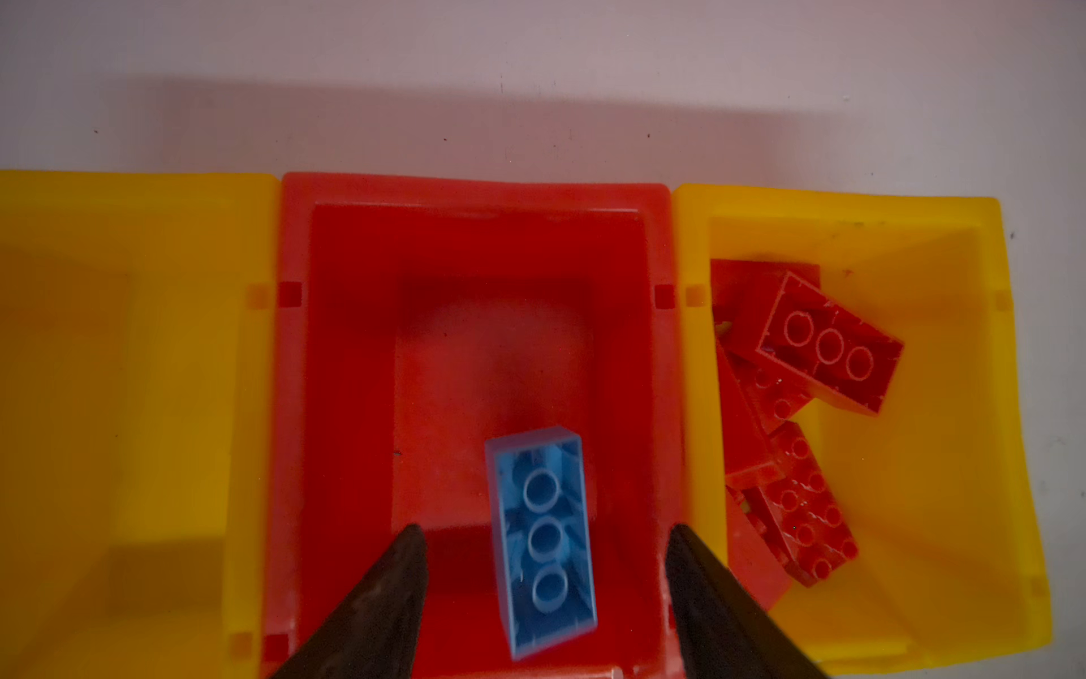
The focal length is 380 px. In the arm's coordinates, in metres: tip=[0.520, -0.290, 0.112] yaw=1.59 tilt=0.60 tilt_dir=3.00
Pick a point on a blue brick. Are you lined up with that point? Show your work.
Blue brick: at (543, 541)
Spot straight below the gripper: (530, 505)
Error right in the image: about 0.005 m
Error up in the image: about -0.012 m
Image right, in the arm's axes = (cos(yaw), sin(yaw)) = (cos(1.59), sin(1.59)) = (-0.019, 1.000)
Image up, in the arm's axes = (-sin(yaw), cos(yaw)) = (-1.000, -0.019)
Move = error right * image right + error up * image up = 0.005 * (-0.019, 1.000) + (-0.012) * (-1.000, -0.019) = (0.012, 0.005) m
New position = tip + move = (0.520, -0.290) + (0.012, 0.005) = (0.532, -0.285) m
Distance to move = sqrt(0.012^2 + 0.005^2) = 0.013 m
Lined up (within 0.02 m)? 0.013 < 0.02, so yes
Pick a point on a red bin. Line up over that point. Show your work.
Red bin: at (475, 188)
Spot straight below the gripper: (530, 505)
Error right in the image: about -0.019 m
Error up in the image: about 0.095 m
Image right, in the arm's axes = (cos(yaw), sin(yaw)) = (cos(1.59), sin(1.59)) = (-0.019, 1.000)
Image up, in the arm's axes = (-sin(yaw), cos(yaw)) = (-1.000, -0.019)
Move = error right * image right + error up * image up = -0.019 * (-0.019, 1.000) + 0.095 * (-1.000, -0.019) = (-0.095, -0.021) m
New position = tip + move = (0.520, -0.290) + (-0.095, -0.021) = (0.425, -0.311) m
Distance to move = sqrt((-0.095)^2 + (-0.021)^2) = 0.097 m
Lined up before the move (within 0.02 m)? 0.097 >= 0.02, so no
